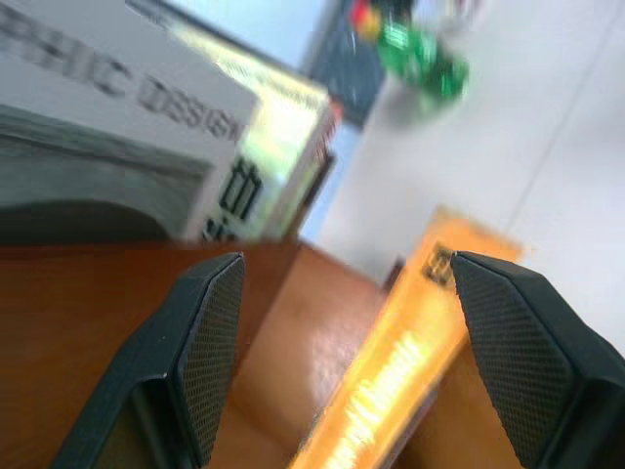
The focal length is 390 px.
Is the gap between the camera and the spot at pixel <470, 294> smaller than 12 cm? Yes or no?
yes
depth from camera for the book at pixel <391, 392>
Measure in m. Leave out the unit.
0.138
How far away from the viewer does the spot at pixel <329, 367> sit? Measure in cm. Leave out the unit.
31.0
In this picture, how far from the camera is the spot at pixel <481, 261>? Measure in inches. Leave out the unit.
3.5
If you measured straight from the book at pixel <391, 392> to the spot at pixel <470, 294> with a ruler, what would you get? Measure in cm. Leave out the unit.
6.1
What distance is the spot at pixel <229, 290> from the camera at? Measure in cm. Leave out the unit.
9.0
